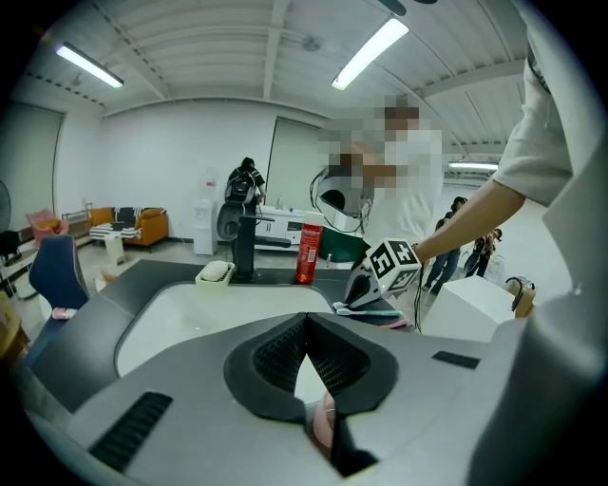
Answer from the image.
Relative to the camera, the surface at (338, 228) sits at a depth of 10.4ft.
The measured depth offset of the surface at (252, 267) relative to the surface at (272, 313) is 0.3ft.
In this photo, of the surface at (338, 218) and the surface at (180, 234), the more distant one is the surface at (338, 218).
